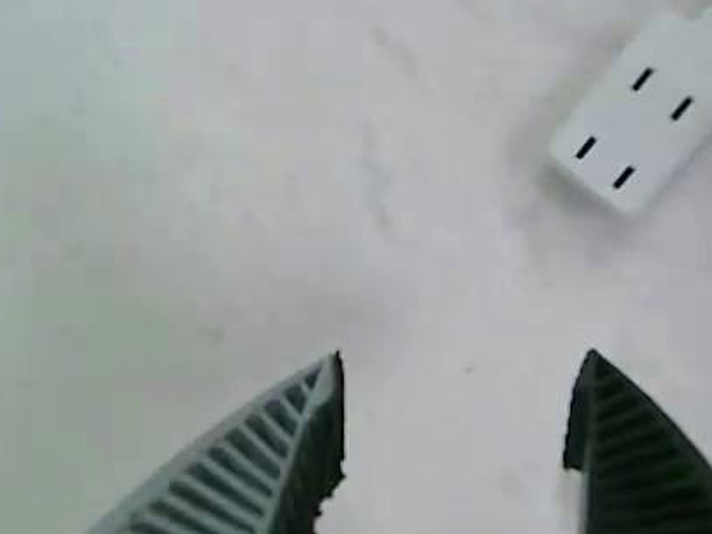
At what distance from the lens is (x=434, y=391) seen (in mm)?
232

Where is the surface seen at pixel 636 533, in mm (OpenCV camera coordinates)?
(32, 30, 89)

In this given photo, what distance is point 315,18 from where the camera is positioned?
0.772 ft

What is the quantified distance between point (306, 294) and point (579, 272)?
0.08 m

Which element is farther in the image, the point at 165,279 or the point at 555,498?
the point at 165,279

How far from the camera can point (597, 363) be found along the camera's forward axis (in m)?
0.12

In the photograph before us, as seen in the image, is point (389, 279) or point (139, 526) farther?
point (389, 279)

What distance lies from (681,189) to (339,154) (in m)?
0.10

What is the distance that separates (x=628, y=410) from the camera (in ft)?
0.36

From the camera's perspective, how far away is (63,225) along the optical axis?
27.0 centimetres

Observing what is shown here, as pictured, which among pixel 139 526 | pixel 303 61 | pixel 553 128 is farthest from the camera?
pixel 303 61

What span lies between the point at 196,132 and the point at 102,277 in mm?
59

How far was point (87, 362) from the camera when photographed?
27.1cm

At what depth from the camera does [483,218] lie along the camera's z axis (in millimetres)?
224

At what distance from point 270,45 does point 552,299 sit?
11.5 centimetres

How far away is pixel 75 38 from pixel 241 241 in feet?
0.29

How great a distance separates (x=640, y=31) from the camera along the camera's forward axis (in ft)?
0.68

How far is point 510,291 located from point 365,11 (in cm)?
9.3

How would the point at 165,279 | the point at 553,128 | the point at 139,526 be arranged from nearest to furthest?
1. the point at 139,526
2. the point at 553,128
3. the point at 165,279

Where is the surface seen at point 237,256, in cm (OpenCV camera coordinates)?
(-3.8, -0.3, 25.0)

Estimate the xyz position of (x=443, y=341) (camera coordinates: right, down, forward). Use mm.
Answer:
(26, 22, 230)

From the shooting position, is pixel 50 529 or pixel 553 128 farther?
pixel 50 529

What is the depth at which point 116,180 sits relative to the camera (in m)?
0.26
